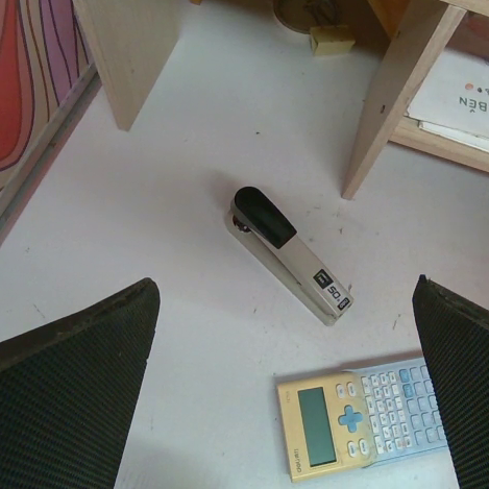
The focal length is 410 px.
| the calculator horizontal side vs hand | right |
| the grey stapler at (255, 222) fingertip range (inches) | 8.7 |
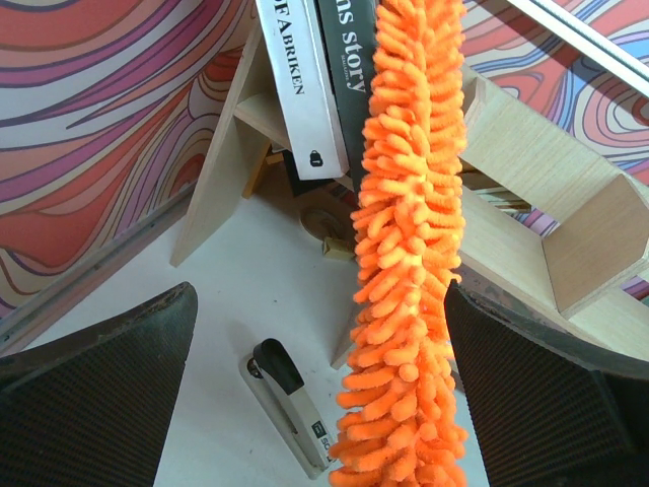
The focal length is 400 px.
| the grey stapler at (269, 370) horizontal side vs hand | left |
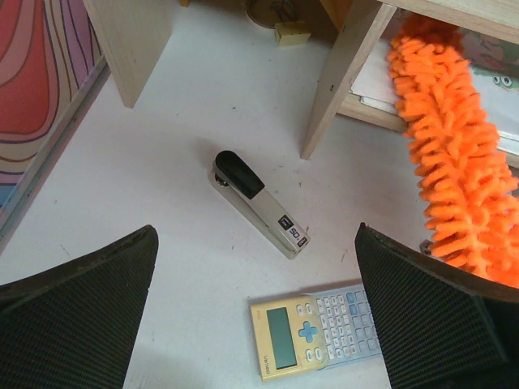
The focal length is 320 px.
| the calculator horizontal side vs hand | right |
